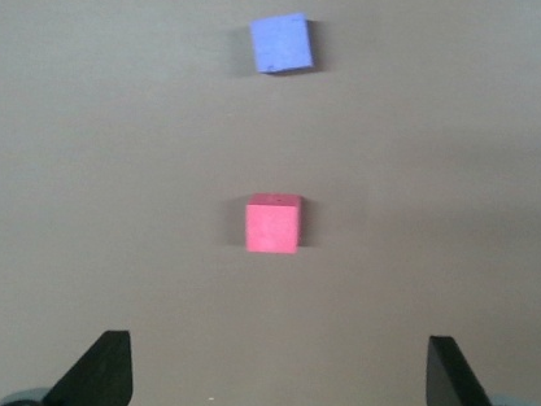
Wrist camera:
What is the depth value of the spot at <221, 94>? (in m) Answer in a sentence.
The distance between the camera and the spot at <221, 94> comes out to 0.640 m.

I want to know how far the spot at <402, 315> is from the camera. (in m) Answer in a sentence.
The estimated depth of the spot at <402, 315> from the camera is 0.678 m.

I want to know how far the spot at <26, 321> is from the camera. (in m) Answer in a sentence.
From the lens, the spot at <26, 321> is about 0.752 m away.

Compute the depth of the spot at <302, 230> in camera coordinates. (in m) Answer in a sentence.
From the lens, the spot at <302, 230> is about 0.669 m away.

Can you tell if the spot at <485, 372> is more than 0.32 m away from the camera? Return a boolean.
true

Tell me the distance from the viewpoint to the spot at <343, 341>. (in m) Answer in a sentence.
The z-distance from the camera to the spot at <343, 341> is 0.698 m.

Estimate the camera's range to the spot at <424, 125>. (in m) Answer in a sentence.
From the viewpoint of this photo, the spot at <424, 125> is 0.615 m away.

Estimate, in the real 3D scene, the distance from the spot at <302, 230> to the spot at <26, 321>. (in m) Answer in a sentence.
The real-world distance between the spot at <302, 230> and the spot at <26, 321> is approximately 0.419 m.

